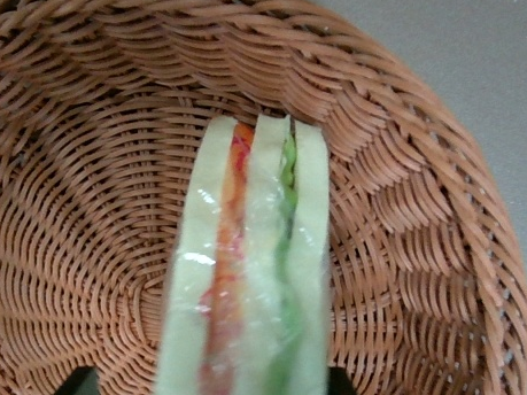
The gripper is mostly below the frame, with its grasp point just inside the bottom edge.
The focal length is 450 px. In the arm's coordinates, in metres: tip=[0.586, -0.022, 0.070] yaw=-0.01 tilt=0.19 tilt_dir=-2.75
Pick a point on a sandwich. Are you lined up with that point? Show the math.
Sandwich: pixel (249, 332)
Going straight down, the gripper lands at: (213, 378)
Gap right in the picture ~ 0.019 m
Gap up in the picture ~ 0.033 m
Picture right, in the arm's axes = (cos(yaw), sin(yaw)) = (cos(-0.01), sin(-0.01)) = (1.000, -0.010)
Picture up, in the arm's axes = (-sin(yaw), cos(yaw)) = (0.010, 1.000)
Move = gap right * picture right + gap up * picture up = 0.019 * (1.000, -0.010) + 0.033 * (0.010, 1.000) = (0.019, 0.033) m
Goal = tip + move = (0.586, -0.022) + (0.019, 0.033) = (0.605, 0.011) m
Distance to move = sqrt(0.019**2 + 0.033**2) = 0.038 m
Lined up (within 0.02 m)? 0.038 >= 0.02, so no
